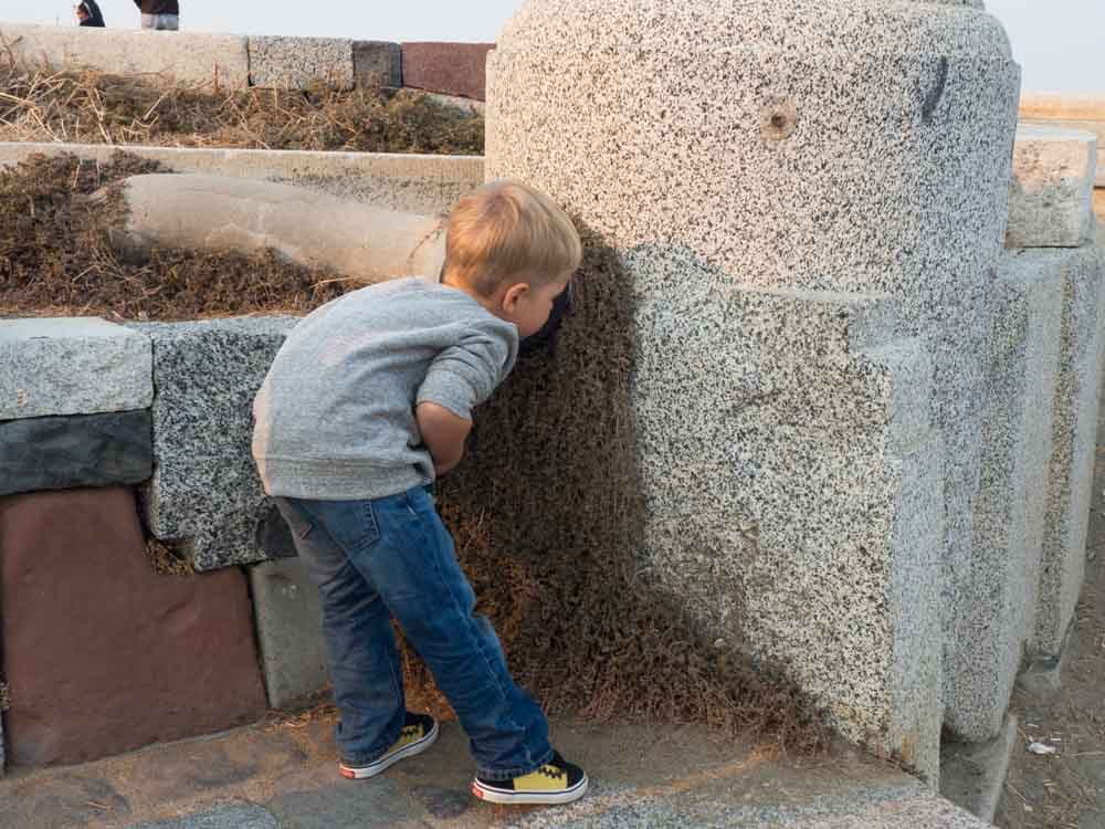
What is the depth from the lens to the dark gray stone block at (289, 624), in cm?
264.1
